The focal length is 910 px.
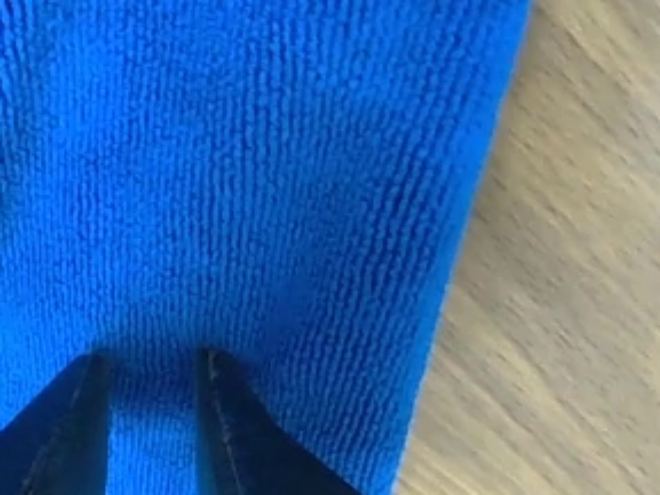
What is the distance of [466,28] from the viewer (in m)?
0.104

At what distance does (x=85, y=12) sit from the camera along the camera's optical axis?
0.109 m

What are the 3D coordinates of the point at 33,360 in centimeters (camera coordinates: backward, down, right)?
(-14.5, 1.9, -4.9)

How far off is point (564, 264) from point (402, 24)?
0.132 feet

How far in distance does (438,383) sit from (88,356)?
0.054 m

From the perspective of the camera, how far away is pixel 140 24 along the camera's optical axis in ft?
0.357

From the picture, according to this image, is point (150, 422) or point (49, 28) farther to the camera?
point (150, 422)

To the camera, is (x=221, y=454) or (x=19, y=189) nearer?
(x=221, y=454)

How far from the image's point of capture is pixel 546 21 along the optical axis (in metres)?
0.103

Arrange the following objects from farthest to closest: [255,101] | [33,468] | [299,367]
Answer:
1. [299,367]
2. [255,101]
3. [33,468]

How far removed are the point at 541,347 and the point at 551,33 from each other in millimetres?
48

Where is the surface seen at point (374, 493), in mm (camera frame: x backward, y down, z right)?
(-151, 40, 7)

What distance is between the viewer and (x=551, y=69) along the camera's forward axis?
107mm

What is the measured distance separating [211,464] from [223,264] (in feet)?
0.098

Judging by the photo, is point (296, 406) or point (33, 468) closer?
point (33, 468)

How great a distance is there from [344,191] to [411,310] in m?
0.022

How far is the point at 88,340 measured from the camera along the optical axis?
0.462 feet

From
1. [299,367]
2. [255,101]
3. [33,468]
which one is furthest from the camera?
[299,367]

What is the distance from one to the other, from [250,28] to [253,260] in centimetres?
3.4

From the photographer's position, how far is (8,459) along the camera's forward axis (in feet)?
0.303

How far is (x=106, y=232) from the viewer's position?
0.419 feet

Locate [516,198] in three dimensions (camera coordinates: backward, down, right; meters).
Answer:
(-0.118, -0.006, 0.023)

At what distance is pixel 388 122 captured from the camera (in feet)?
0.363
